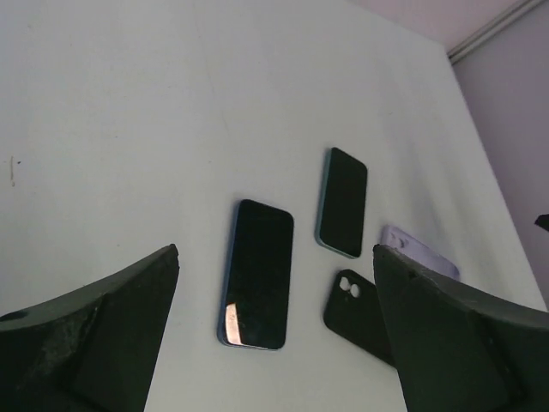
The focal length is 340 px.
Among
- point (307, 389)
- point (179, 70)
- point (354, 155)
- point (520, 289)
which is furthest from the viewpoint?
point (520, 289)

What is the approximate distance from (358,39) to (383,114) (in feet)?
0.531

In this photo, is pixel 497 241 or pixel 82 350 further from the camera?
pixel 497 241

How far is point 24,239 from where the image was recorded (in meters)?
0.250

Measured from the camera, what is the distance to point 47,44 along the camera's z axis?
0.309 metres

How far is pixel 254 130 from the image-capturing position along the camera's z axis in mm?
409

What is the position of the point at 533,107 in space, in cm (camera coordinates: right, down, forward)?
(56.9, -22.5, 73.9)

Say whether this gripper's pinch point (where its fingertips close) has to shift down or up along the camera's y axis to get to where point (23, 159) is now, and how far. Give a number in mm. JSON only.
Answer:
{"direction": "up", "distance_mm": 58}

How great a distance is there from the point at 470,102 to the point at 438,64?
141 millimetres

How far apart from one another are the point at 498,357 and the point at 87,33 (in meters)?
0.412

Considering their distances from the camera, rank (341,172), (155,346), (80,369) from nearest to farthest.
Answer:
1. (80,369)
2. (155,346)
3. (341,172)

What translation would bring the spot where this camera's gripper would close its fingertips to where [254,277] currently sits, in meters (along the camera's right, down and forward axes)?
(-0.021, 0.051, 0.186)

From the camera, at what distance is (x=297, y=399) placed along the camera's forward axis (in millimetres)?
323

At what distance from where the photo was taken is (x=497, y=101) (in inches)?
31.39

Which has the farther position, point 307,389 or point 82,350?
point 307,389

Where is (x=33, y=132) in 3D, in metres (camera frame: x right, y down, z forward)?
(-0.204, -0.064, 0.277)

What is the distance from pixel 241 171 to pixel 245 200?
3.9 cm

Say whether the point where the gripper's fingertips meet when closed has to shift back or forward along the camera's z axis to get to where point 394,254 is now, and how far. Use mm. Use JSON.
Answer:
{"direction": "back", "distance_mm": 22}

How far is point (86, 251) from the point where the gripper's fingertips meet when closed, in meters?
0.195

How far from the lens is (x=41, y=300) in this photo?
24.3 cm

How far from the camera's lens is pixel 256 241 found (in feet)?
1.150

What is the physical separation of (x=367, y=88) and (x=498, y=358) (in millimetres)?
581

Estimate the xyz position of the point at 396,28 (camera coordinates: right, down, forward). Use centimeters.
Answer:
(26.2, -39.6, 73.1)

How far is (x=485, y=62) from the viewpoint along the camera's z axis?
2.675 feet

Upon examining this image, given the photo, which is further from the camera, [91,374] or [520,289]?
[520,289]

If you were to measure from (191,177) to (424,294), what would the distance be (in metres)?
0.285

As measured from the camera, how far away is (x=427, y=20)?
28.83 inches
